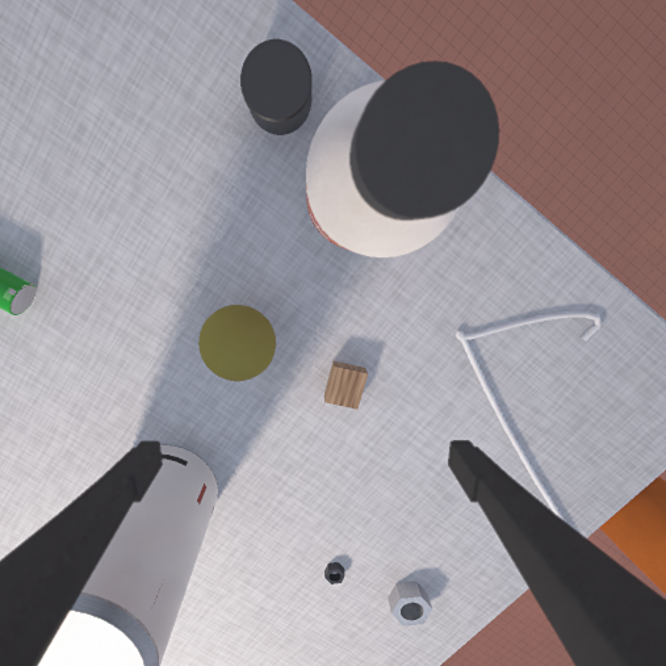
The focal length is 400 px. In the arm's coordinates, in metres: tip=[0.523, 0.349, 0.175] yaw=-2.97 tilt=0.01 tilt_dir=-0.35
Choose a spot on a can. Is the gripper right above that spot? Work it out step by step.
Can: pixel (130, 597)
Going straight down, the gripper lands at: (306, 342)
Offset right in the image: about -0.070 m
Offset up in the image: about -0.077 m
Image right, in the arm's axes = (cos(yaw), sin(yaw)) = (cos(-2.97), sin(-2.97)) = (-0.985, -0.171)
Image up, in the arm's axes = (-sin(yaw), cos(yaw)) = (0.171, -0.985)
Move = offset right * image right + offset up * image up = -0.070 * (-0.985, -0.171) + (-0.077) * (0.171, -0.985) = (0.056, 0.088) m
Goal = tip + move = (0.523, 0.349) + (0.056, 0.088) = (0.579, 0.437) m
Distance to move = sqrt(0.056^2 + 0.088^2) = 0.104 m
Lined up (within 0.02 m)? 0.104 >= 0.02, so no
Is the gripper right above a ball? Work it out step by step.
Ball: pixel (237, 343)
Going straight down, the gripper lands at: (306, 342)
Offset right in the image: about -0.035 m
Offset up in the image: about 0.011 m
Image right, in the arm's axes = (cos(yaw), sin(yaw)) = (cos(-2.97), sin(-2.97)) = (-0.985, -0.171)
Image up, in the arm's axes = (-sin(yaw), cos(yaw)) = (0.171, -0.985)
Move = offset right * image right + offset up * image up = -0.035 * (-0.985, -0.171) + 0.011 * (0.171, -0.985) = (0.036, -0.005) m
Goal = tip + move = (0.523, 0.349) + (0.036, -0.005) = (0.559, 0.344) m
Distance to move = sqrt(0.036^2 + (-0.005)^2) = 0.036 m
Lined up (within 0.02 m)? 0.036 >= 0.02, so no
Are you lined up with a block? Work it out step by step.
Block: pixel (346, 385)
Going straight down, the gripper lands at: (306, 342)
Offset right in the image: about 0.024 m
Offset up in the image: about -0.024 m
Image right, in the arm's axes = (cos(yaw), sin(yaw)) = (cos(-2.97), sin(-2.97)) = (-0.985, -0.171)
Image up, in the arm's axes = (-sin(yaw), cos(yaw)) = (0.171, -0.985)
Move = offset right * image right + offset up * image up = 0.024 * (-0.985, -0.171) + (-0.024) * (0.171, -0.985) = (-0.028, 0.020) m
Goal = tip + move = (0.523, 0.349) + (-0.028, 0.020) = (0.495, 0.369) m
Distance to move = sqrt((-0.028)^2 + 0.020^2) = 0.034 m
Lined up (within 0.02 m)? 0.034 >= 0.02, so no
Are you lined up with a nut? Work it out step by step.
Nut: pixel (334, 569)
Going straight down, the gripper lands at: (306, 342)
Offset right in the image: about 0.020 m
Offset up in the image: about -0.166 m
Image right, in the arm's axes = (cos(yaw), sin(yaw)) = (cos(-2.97), sin(-2.97)) = (-0.985, -0.171)
Image up, in the arm's axes = (-sin(yaw), cos(yaw)) = (0.171, -0.985)
Move = offset right * image right + offset up * image up = 0.020 * (-0.985, -0.171) + (-0.166) * (0.171, -0.985) = (-0.048, 0.160) m
Goal = tip + move = (0.523, 0.349) + (-0.048, 0.160) = (0.475, 0.509) m
Distance to move = sqrt((-0.048)^2 + 0.160^2) = 0.167 m
Lined up (within 0.02 m)? 0.167 >= 0.02, so no
